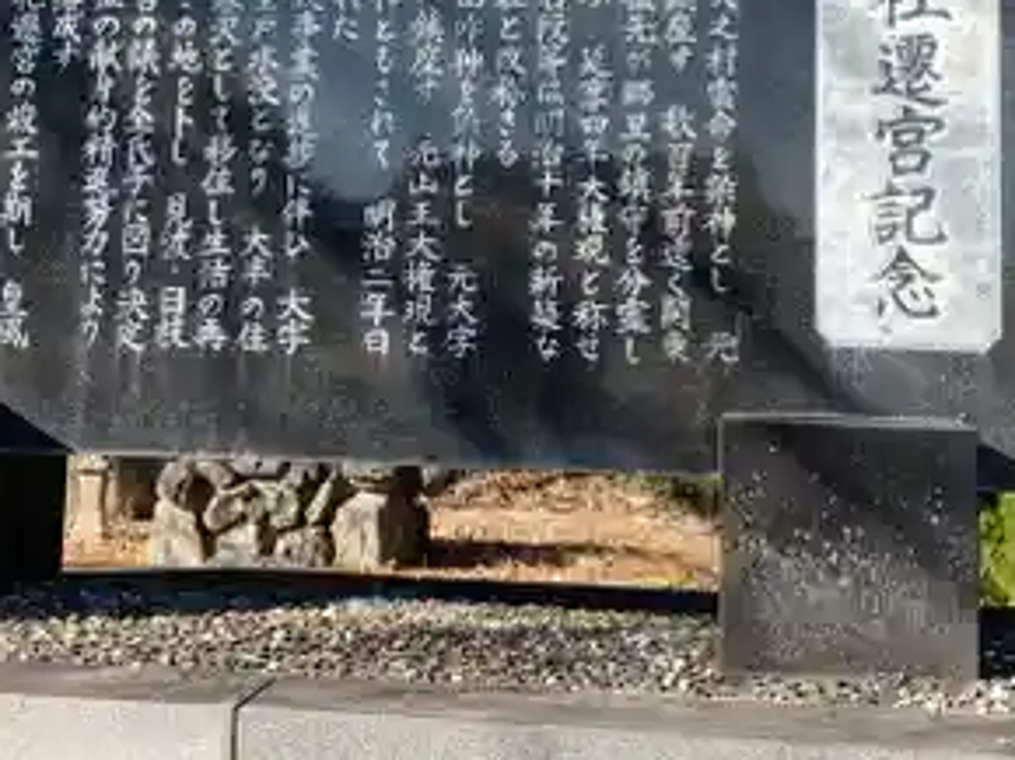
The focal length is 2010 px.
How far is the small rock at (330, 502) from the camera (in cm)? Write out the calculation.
Opposite edges: (342, 470), (309, 527)
True size ≈ 30.9 cm
Size in the image = √((342 - 309)² + (527 - 470)²) = 66 px
Distance = focal length × true size / size in the image = 2010 × 30.9 / 66 = 941.0 cm
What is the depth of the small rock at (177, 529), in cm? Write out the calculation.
Opposite edges: (168, 499), (168, 567)
True size ≈ 31.9 cm
Size in the image = 567 - 499 = 68 px
Distance = focal length × true size / size in the image = 2010 × 31.9 / 68 = 942.9 cm
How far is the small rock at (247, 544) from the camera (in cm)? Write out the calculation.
Opposite edges: (213, 540), (274, 540)
True size ≈ 28.3 cm
Size in the image = 274 - 213 = 61 px
Distance = focal length × true size / size in the image = 2010 × 28.3 / 61 = 932.5 cm
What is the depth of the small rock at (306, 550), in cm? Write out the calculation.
Opposite edges: (274, 548), (332, 548)
True size ≈ 27.2 cm
Size in the image = 332 - 274 = 58 px
Distance = focal length × true size / size in the image = 2010 × 27.2 / 58 = 942.6 cm
